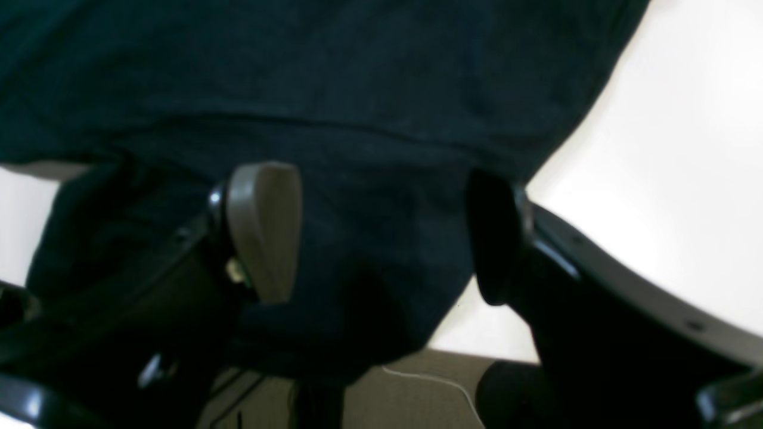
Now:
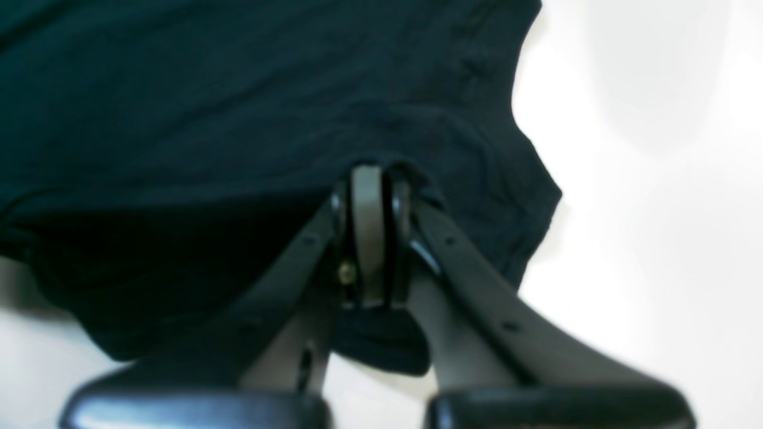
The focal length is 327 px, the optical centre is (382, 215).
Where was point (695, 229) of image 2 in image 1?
out of view
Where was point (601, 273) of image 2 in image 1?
[707, 42]
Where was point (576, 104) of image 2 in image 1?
out of view
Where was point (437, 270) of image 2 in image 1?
on the gripper
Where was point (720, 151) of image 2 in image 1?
out of view
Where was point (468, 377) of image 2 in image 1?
on the gripper
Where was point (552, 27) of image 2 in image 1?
out of view
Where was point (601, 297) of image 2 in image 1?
[705, 68]
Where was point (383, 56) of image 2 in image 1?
out of view
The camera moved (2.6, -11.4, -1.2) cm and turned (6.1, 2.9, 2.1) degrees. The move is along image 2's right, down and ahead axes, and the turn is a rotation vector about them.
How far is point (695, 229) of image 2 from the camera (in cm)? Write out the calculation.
In image 1: out of view, so can't triangulate
Depth by eye ≈ 20.2 cm
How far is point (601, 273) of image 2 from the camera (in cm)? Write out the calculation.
In image 1: (707, 42)
Lens distortion: small
Corrected for the turn = (707, 42) rotated by (-6.1, -2.9, -2.1) degrees = (656, 81)
Parallax in y = 81 - 273 = -192 px
Pixels from centre = 81 - 215 = -134 px
Depth = (focal length × move down - pixels from centre × move ahead) / parallax = (327 × (-11.4) - (-134) × (-1.2)) / (-192) = (-3727.8 - 160.8) / (-192) = -3888.6 / (-192) = 20.3 cm
